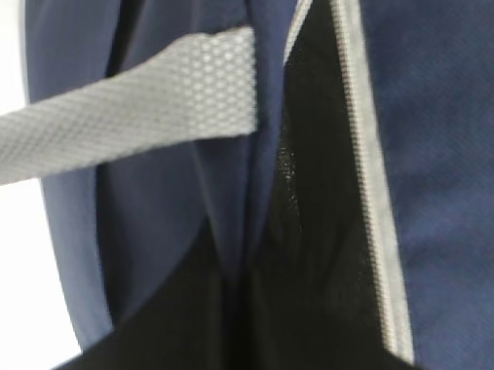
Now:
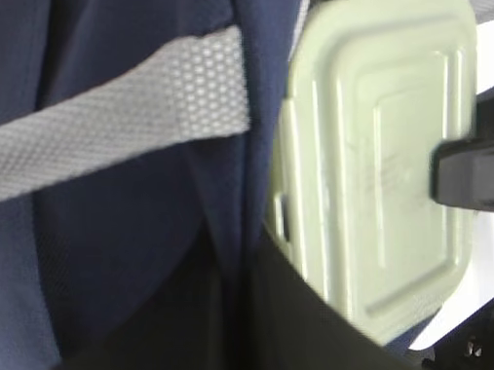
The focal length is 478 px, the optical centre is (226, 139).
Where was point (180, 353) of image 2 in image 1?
on the gripper
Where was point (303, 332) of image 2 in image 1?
on the gripper
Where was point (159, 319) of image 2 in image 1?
on the gripper
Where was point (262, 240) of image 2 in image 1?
on the gripper
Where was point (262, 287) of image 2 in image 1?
on the gripper
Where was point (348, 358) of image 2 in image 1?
on the gripper
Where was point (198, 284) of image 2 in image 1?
on the gripper
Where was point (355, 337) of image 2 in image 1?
on the gripper
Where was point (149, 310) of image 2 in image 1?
on the gripper
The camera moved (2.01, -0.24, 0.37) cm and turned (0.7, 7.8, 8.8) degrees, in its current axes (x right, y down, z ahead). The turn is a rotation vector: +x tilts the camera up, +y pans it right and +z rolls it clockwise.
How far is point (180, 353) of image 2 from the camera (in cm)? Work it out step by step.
Match in image 1: it moves with the camera, so can't triangulate
Estimated depth ≈ 6.2 cm
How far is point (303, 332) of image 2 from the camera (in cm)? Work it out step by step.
Match in image 1: it moves with the camera, so can't triangulate
Estimated depth ≈ 7.0 cm
